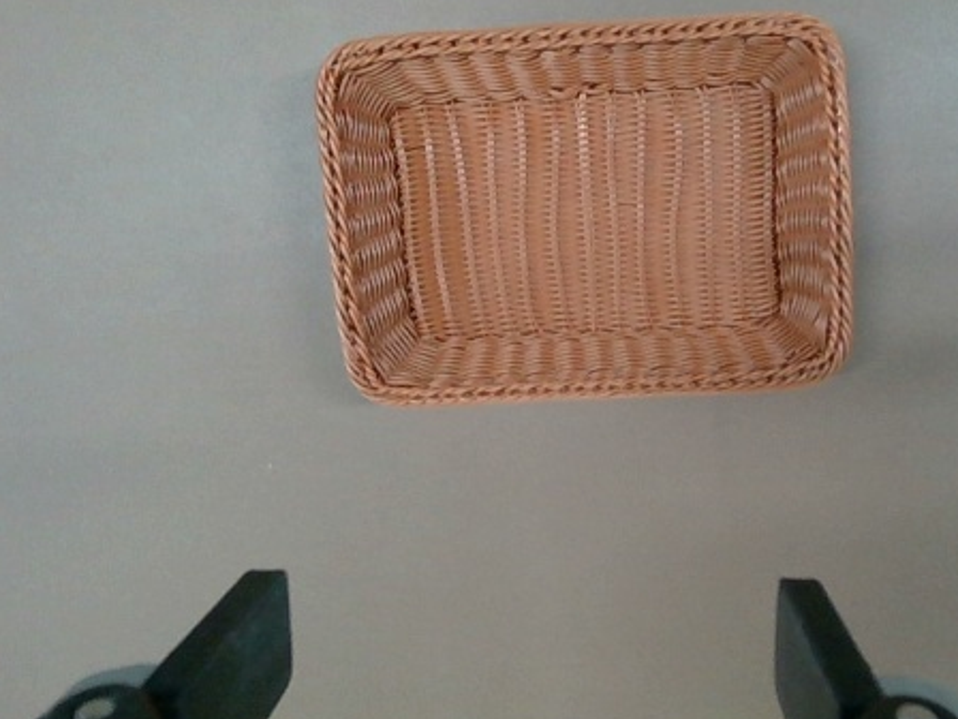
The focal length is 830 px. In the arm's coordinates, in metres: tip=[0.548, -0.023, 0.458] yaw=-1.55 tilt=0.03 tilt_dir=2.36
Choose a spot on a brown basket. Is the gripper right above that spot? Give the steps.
Brown basket: at (580, 41)
Spot straight below the gripper: (588, 325)
Error right in the image ≈ 0.001 m
Error up in the image ≈ 0.193 m
Image right, in the arm's axes = (cos(yaw), sin(yaw)) = (cos(-1.55), sin(-1.55)) = (0.021, -1.000)
Image up, in the arm's axes = (-sin(yaw), cos(yaw)) = (1.000, 0.021)
Move = error right * image right + error up * image up = 0.001 * (0.021, -1.000) + 0.193 * (1.000, 0.021) = (0.193, 0.003) m
Target = tip + move = (0.548, -0.023) + (0.193, 0.003) = (0.741, -0.020) m
Length of the move = sqrt(0.193^2 + 0.003^2) = 0.193 m
Lined up (within 0.02 m)? 0.193 >= 0.02, so no
